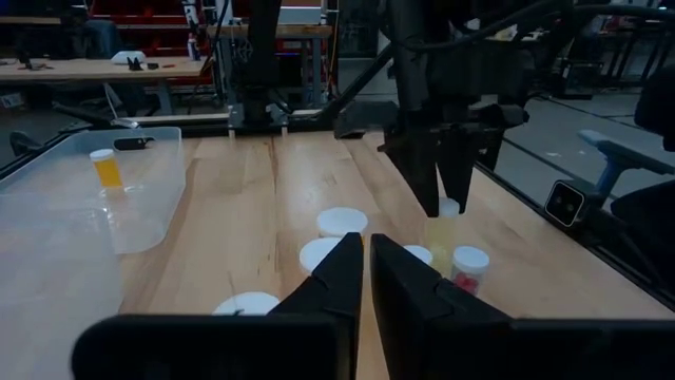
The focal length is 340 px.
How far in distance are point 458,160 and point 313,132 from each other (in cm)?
44.7

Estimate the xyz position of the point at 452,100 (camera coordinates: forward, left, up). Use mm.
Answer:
(282, -93, 77)

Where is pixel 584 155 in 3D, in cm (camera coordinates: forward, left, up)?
(263.3, -190.6, 29.3)

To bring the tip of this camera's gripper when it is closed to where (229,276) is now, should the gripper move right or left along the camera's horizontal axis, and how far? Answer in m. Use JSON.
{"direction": "left", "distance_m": 0.117}

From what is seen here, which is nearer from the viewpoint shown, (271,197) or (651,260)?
(651,260)

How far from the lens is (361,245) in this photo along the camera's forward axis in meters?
0.096

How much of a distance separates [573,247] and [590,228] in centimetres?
3.1

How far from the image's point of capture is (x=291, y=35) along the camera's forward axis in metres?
1.965

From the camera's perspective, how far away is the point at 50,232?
0.876 ft

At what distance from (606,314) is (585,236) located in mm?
113

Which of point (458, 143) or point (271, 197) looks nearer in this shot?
point (458, 143)

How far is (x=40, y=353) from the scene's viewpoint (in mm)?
246

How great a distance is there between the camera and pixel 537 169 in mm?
2423

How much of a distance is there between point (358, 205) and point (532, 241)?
209mm

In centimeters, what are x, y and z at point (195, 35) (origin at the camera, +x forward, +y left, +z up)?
(242.6, 103.4, 113.0)

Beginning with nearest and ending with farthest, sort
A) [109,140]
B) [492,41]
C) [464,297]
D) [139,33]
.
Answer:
[464,297]
[492,41]
[109,140]
[139,33]

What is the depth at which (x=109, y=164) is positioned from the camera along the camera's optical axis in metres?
0.457

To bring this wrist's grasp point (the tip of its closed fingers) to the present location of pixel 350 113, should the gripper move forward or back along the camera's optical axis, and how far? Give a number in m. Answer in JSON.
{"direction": "forward", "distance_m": 0.153}

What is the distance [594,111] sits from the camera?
12.130 feet

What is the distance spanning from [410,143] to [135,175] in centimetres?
43.3

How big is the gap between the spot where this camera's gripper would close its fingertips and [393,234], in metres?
0.290

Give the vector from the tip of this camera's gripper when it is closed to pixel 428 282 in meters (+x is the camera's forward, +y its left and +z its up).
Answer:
(-0.037, -0.009, 0.000)

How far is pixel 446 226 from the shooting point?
311 millimetres

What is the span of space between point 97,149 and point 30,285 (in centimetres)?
39.7

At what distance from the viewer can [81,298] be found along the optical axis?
26.9cm

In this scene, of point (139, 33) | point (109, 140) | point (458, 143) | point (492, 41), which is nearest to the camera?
point (492, 41)

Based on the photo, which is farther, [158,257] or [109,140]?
[109,140]
